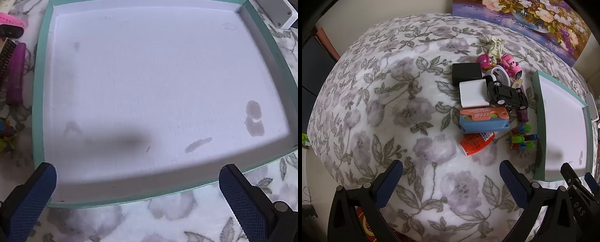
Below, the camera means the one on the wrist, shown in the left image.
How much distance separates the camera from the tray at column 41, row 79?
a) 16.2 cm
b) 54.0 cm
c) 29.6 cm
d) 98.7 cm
a) 16.2 cm
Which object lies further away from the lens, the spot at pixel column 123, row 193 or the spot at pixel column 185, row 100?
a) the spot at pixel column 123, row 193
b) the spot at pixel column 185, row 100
b) the spot at pixel column 185, row 100
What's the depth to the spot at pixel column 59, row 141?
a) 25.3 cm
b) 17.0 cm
b) 17.0 cm
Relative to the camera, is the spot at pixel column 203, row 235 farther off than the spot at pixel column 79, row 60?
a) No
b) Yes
a) No
